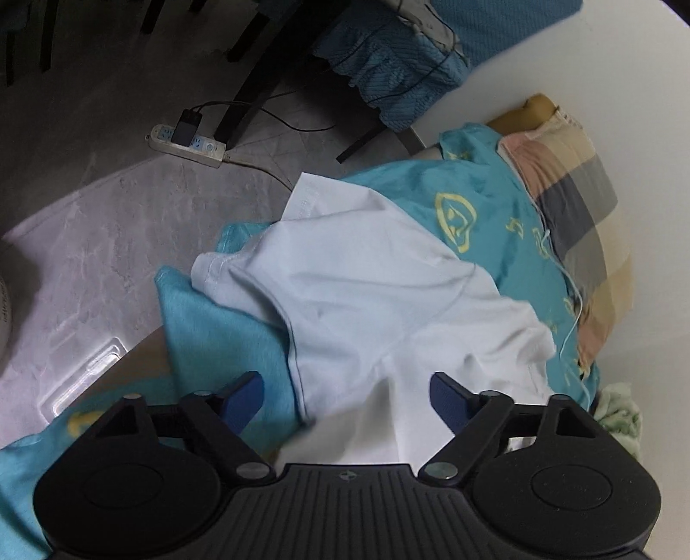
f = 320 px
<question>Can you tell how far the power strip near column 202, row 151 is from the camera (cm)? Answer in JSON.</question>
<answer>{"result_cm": 57.1}</answer>
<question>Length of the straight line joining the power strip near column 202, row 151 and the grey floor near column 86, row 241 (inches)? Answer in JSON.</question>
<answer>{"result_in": 11.8}</answer>
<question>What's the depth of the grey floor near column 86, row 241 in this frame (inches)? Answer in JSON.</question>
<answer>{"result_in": 16.4}</answer>
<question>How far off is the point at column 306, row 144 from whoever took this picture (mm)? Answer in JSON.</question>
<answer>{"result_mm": 795}</answer>
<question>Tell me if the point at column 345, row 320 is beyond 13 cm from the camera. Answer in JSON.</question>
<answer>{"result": true}</answer>
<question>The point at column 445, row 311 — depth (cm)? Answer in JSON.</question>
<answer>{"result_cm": 24.1}</answer>
